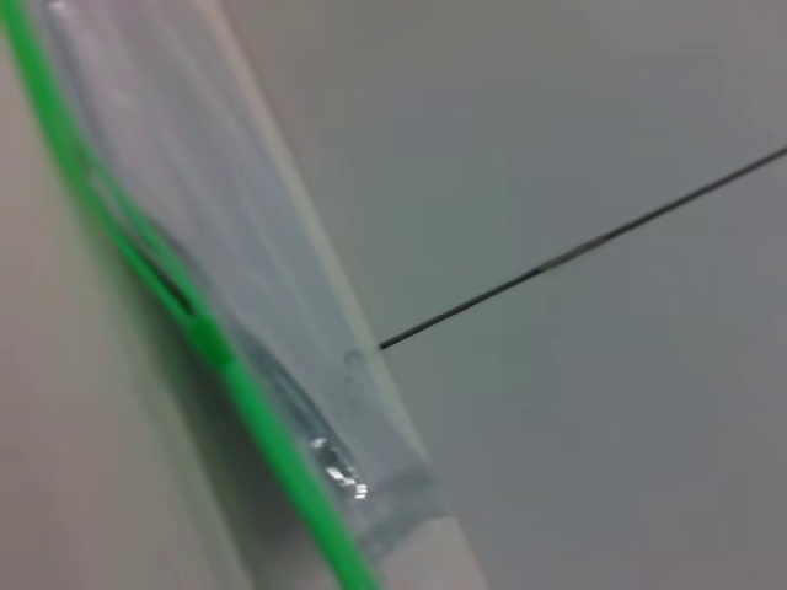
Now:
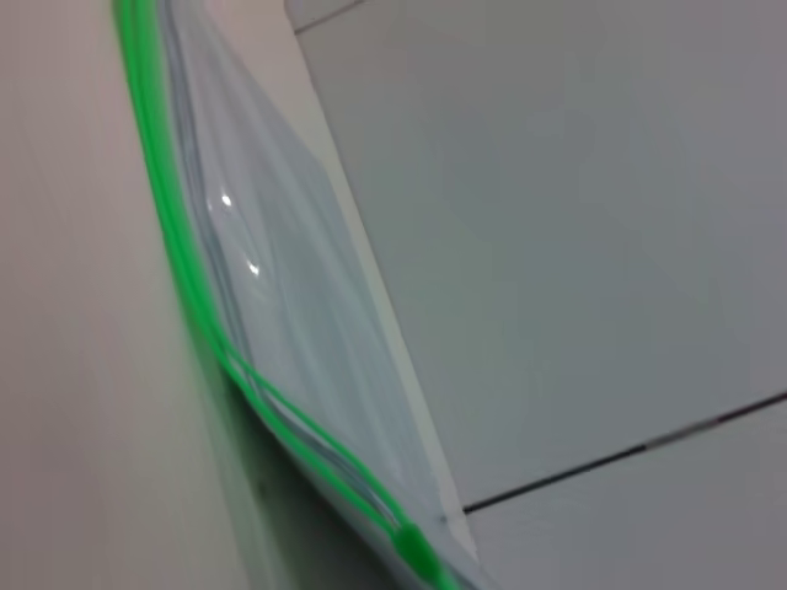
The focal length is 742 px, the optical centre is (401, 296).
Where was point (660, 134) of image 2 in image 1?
out of view
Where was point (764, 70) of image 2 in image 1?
out of view
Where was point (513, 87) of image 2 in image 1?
out of view
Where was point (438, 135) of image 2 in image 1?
out of view
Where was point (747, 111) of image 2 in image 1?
out of view
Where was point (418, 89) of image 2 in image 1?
out of view
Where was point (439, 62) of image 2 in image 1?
out of view
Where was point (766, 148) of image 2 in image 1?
out of view
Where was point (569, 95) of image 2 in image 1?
out of view
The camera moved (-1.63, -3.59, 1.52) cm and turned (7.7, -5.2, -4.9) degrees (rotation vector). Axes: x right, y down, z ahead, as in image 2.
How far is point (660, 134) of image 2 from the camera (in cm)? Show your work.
Same point in image 1: out of view, so can't triangulate
Estimated depth: about 50.4 cm
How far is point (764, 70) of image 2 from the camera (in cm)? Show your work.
Same point in image 1: out of view, so can't triangulate
Estimated depth: about 49.3 cm
